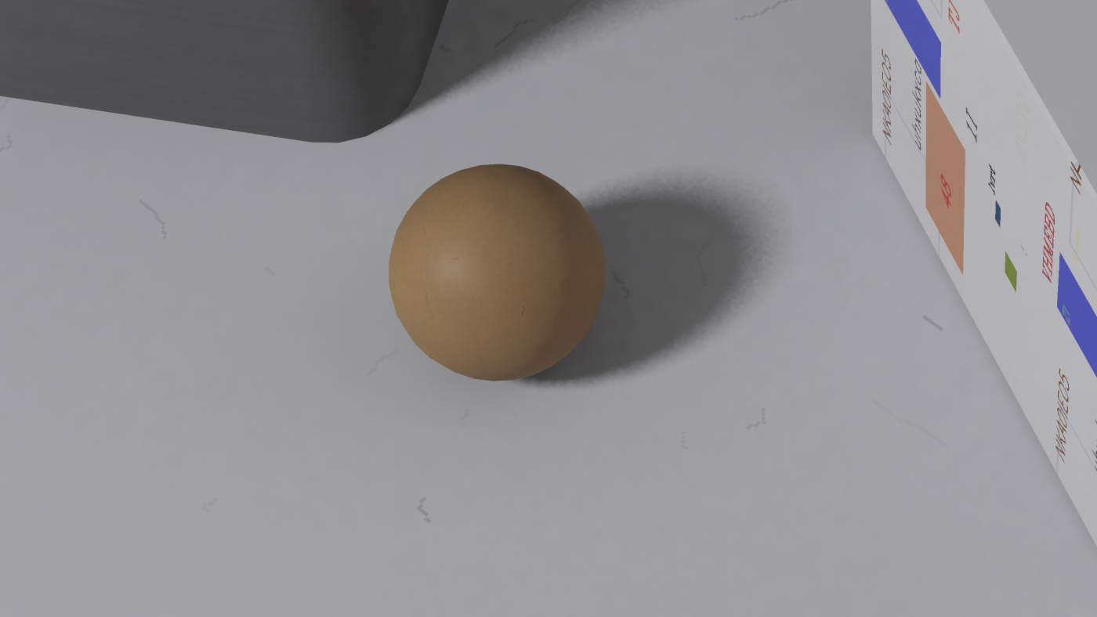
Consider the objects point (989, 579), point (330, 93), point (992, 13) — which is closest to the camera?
point (992, 13)

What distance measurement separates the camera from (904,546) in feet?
2.389

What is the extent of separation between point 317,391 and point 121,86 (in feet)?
0.282

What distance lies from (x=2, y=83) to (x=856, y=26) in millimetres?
182

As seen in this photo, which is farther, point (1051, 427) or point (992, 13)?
point (1051, 427)

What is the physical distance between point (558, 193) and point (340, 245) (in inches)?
2.46

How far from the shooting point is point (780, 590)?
0.725m

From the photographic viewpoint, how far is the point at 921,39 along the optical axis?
72.5 centimetres

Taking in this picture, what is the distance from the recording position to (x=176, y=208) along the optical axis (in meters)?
0.791

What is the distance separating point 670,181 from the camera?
0.785 m

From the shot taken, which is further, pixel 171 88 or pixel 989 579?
pixel 171 88

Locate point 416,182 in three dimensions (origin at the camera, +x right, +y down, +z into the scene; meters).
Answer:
(-0.028, -0.026, 0.790)

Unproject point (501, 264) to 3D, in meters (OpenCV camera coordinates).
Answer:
(-0.009, -0.008, 0.726)

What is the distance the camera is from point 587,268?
2.413ft

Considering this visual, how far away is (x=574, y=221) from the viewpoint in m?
0.736

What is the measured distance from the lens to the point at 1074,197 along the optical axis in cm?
66.2

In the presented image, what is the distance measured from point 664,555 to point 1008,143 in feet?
0.351

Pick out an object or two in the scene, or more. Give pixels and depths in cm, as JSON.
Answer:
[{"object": "ball", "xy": [497, 272], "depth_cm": 72.6}]
